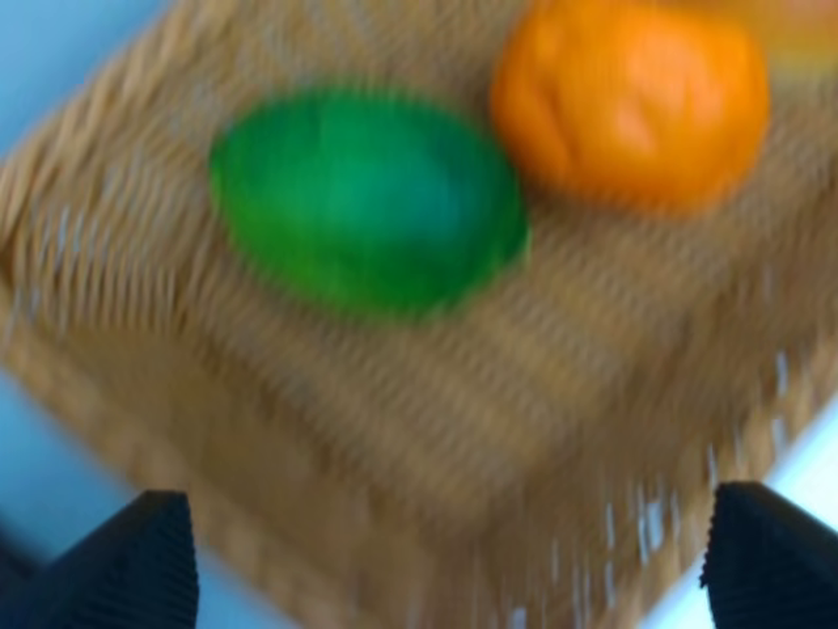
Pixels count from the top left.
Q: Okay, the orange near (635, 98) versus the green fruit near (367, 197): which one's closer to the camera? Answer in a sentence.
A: Of the orange near (635, 98) and the green fruit near (367, 197), the lower depth value goes to the orange.
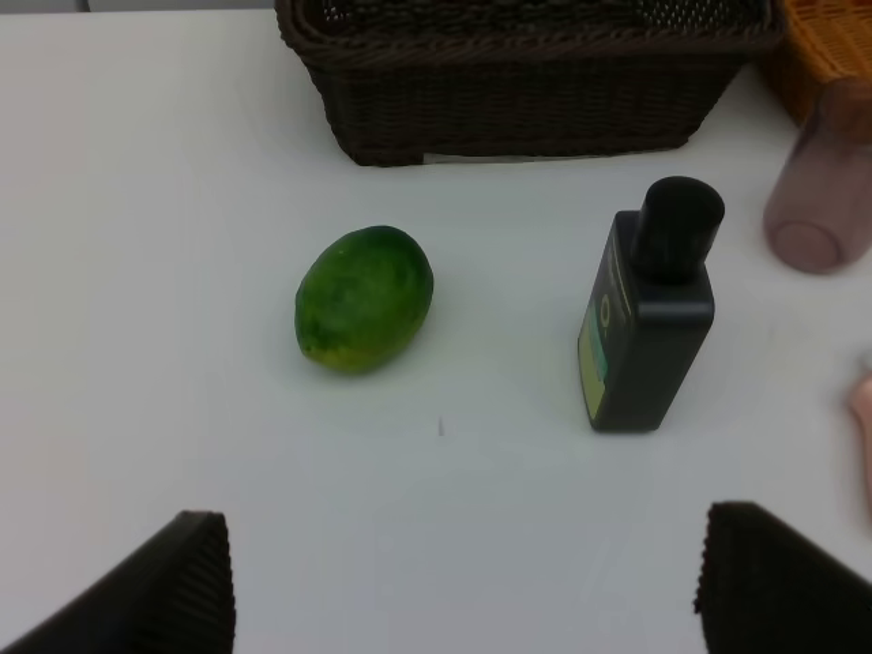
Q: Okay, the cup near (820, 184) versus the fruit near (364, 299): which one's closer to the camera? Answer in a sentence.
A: Of the cup near (820, 184) and the fruit near (364, 299), the lower depth value goes to the fruit.
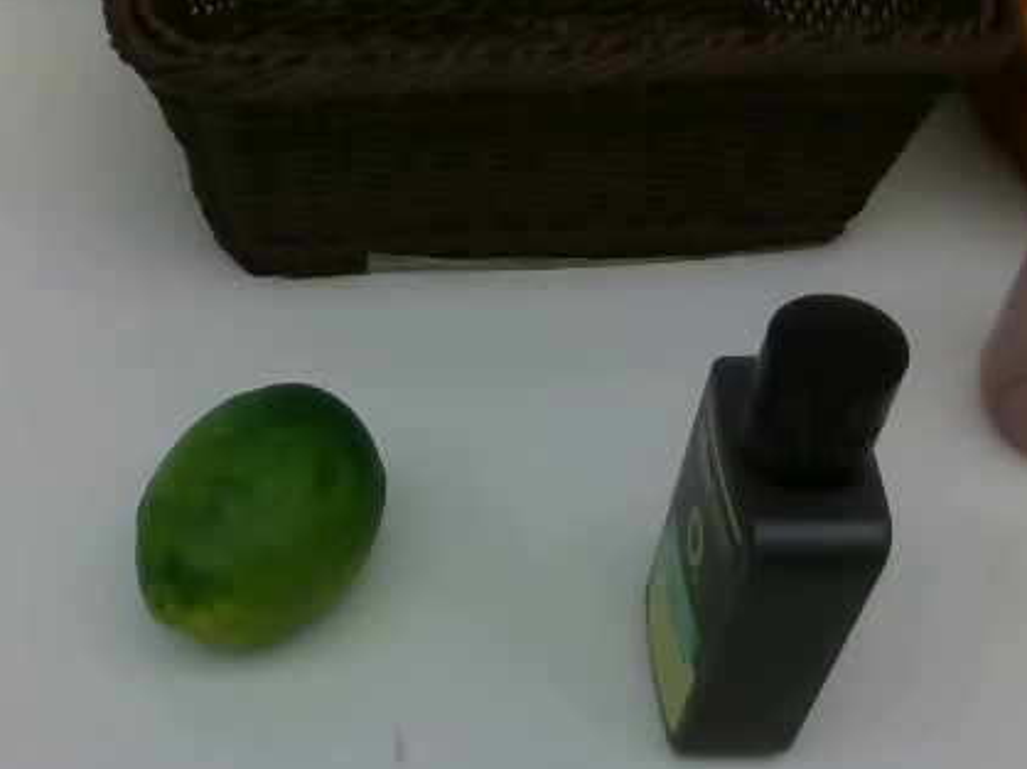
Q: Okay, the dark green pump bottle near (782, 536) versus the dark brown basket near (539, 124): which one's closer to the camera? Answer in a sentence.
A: Of the dark green pump bottle near (782, 536) and the dark brown basket near (539, 124), the lower depth value goes to the dark green pump bottle.
